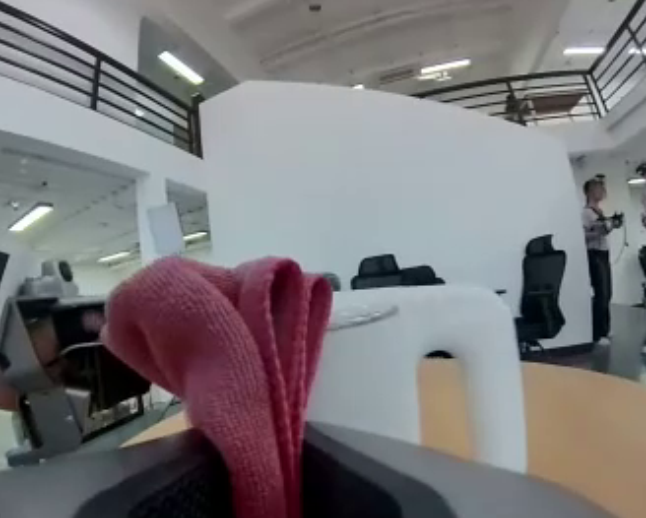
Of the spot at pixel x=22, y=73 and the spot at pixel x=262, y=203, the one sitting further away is the spot at pixel x=262, y=203.
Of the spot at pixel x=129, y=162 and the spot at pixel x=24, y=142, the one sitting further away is the spot at pixel x=129, y=162.
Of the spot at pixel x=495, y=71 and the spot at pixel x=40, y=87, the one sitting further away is the spot at pixel x=495, y=71.
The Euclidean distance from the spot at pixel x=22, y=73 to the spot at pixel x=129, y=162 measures 1.31 meters.
